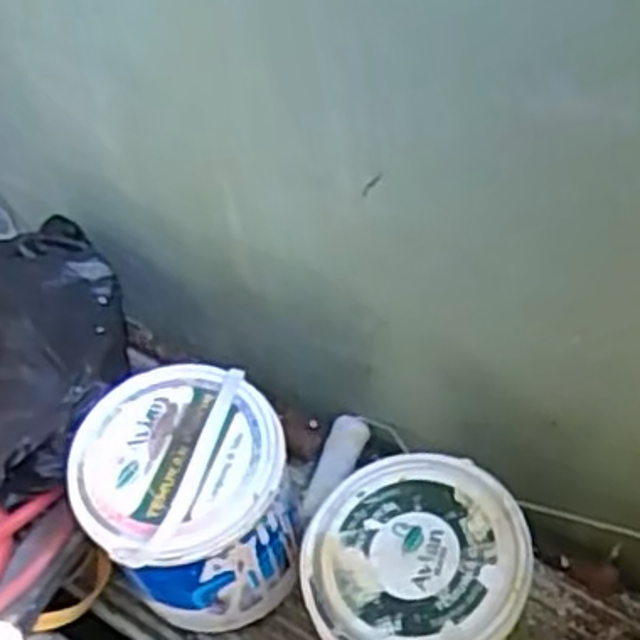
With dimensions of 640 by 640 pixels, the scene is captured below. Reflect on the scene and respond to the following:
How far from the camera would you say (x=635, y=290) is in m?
0.687

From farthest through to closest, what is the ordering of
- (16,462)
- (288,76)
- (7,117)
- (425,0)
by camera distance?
(7,117) > (16,462) > (288,76) > (425,0)

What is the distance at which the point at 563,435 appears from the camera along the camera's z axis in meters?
0.854

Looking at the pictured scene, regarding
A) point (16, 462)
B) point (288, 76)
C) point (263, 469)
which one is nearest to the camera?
point (288, 76)

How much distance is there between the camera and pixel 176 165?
3.048 feet

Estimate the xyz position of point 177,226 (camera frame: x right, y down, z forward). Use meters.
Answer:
(-0.136, -0.090, 0.996)

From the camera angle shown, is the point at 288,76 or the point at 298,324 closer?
the point at 288,76

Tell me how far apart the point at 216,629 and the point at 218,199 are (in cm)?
40.3

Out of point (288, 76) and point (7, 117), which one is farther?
point (7, 117)

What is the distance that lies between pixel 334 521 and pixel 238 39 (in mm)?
381

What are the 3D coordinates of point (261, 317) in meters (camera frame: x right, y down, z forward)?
(-0.057, -0.002, 1.012)

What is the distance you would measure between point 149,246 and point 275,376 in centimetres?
18.6

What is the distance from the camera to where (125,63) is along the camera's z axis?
35.15 inches

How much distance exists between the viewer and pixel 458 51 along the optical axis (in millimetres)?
658

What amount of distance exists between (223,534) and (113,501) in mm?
98

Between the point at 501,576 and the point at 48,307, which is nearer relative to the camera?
the point at 501,576

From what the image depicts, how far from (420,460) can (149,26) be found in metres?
0.417

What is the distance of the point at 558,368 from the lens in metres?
0.797

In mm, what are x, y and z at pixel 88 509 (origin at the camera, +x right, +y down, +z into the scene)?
(-191, 157, 855)

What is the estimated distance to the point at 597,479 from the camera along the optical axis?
86.7cm

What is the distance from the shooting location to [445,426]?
971 mm

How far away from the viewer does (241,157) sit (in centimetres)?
86.3

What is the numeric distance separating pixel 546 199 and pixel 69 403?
1.558 feet
